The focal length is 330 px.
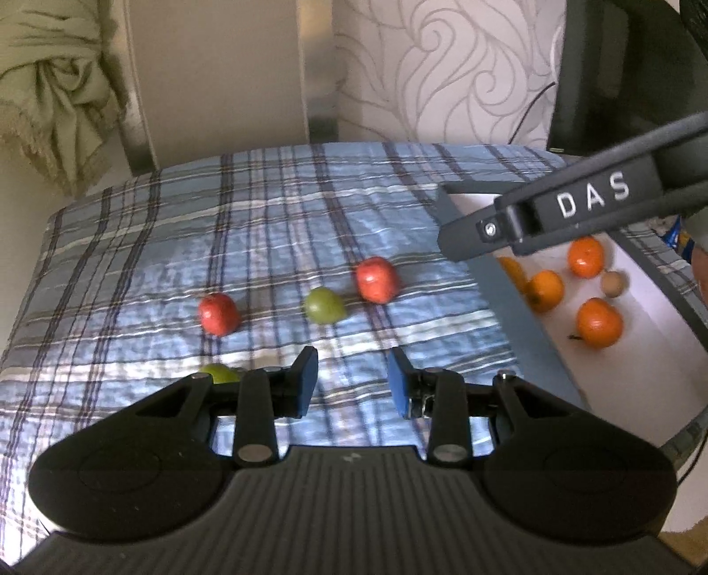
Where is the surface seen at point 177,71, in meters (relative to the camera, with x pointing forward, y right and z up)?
(0.405, -0.287, 0.337)

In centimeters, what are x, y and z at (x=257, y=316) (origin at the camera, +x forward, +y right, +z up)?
(24.3, -7.3, -2.8)

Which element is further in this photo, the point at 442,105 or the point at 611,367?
the point at 442,105

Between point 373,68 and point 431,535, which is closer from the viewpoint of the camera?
point 431,535

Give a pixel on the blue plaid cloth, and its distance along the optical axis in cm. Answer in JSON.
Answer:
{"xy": [266, 221], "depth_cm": 34.3}

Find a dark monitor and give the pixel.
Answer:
(620, 75)

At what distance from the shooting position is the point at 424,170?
44.0 cm

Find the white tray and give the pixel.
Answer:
[655, 310]

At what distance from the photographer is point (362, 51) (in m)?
0.488

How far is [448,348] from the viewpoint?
0.708 ft

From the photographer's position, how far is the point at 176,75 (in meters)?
0.409

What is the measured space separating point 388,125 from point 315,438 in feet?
1.917

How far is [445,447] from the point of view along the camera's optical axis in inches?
2.44

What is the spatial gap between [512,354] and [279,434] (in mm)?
158

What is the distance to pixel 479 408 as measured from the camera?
0.091 metres

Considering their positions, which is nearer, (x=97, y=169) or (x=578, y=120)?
(x=97, y=169)

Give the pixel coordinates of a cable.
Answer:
(528, 110)

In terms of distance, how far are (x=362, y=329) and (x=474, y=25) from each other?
61.9cm

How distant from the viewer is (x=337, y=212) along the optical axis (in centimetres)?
35.2

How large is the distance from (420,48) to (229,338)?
22.85 inches

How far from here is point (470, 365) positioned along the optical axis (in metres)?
0.200
